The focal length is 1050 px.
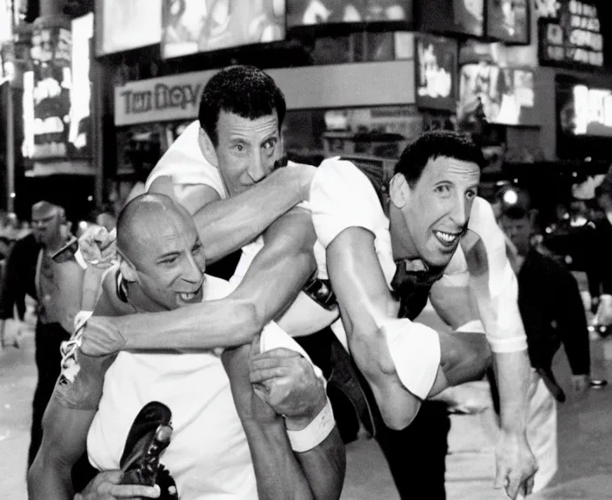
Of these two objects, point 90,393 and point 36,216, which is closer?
point 90,393

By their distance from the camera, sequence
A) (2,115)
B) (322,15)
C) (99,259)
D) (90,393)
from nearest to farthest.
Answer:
(90,393) < (99,259) < (322,15) < (2,115)

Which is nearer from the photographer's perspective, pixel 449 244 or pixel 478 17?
pixel 449 244

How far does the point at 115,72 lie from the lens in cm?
3462

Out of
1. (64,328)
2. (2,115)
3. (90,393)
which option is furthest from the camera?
(2,115)

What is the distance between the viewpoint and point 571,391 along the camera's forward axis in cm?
925

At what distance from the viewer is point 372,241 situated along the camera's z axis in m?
3.25

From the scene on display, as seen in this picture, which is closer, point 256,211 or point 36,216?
point 256,211

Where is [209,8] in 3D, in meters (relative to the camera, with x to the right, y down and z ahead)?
(-2.43, -6.13, 26.53)

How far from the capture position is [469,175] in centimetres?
329

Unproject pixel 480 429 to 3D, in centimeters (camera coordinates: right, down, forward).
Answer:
(130, 134, 782)

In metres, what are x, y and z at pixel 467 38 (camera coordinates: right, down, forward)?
(4.06, -5.33, 26.39)

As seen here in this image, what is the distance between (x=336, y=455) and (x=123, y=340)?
2.15 ft

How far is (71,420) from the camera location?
3.00m

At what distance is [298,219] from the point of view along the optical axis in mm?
3512

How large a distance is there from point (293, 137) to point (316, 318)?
21790 mm

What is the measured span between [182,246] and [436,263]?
33.7 inches

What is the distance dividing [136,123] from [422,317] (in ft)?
63.7

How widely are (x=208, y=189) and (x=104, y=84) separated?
33085mm

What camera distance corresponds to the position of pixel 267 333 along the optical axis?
2.97 metres

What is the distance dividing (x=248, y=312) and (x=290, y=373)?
1.63 feet

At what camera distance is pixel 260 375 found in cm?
256

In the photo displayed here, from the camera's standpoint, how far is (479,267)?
12.0ft
